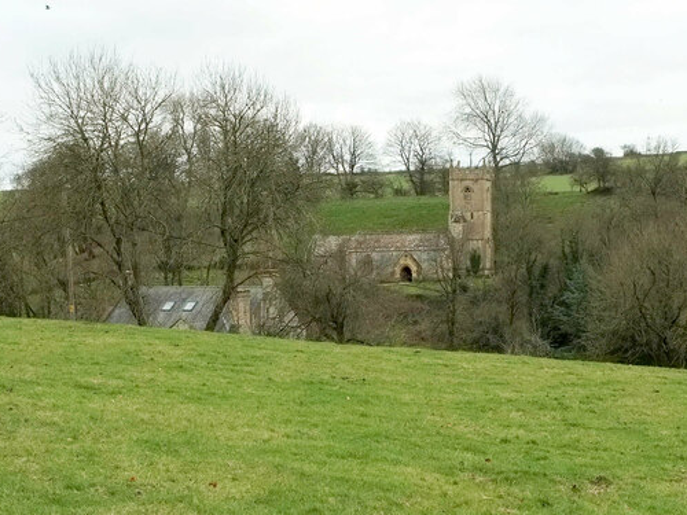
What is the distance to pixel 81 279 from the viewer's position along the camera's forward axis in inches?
1751

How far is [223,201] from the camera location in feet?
101

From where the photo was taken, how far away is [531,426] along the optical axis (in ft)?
47.9

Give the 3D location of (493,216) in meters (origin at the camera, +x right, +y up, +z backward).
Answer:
(14.40, 3.95, -78.71)

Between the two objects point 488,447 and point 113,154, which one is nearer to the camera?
point 488,447

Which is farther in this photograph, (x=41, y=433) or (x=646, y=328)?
(x=646, y=328)

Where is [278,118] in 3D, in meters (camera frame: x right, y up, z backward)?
(-2.57, 5.46, -32.44)

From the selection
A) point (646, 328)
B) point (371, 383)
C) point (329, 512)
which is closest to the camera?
point (329, 512)

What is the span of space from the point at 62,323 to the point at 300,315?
1780 cm

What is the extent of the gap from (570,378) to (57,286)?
31.1 metres

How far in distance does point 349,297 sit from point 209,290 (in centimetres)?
786

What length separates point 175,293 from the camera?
1781 inches

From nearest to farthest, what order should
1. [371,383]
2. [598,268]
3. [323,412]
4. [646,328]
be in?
1. [323,412]
2. [371,383]
3. [646,328]
4. [598,268]

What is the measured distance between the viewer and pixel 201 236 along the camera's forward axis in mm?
34603

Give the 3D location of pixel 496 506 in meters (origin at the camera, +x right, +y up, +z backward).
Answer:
(1.88, -3.05, -10.08)

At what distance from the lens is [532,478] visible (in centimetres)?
1140

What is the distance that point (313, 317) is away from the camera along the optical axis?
134 ft

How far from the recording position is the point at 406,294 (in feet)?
204

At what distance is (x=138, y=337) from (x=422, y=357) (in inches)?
306

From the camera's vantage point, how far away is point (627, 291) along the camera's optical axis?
1562 inches

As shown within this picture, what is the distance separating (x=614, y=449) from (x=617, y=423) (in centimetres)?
201

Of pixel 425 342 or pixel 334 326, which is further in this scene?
pixel 425 342

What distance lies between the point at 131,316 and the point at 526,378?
3012 centimetres
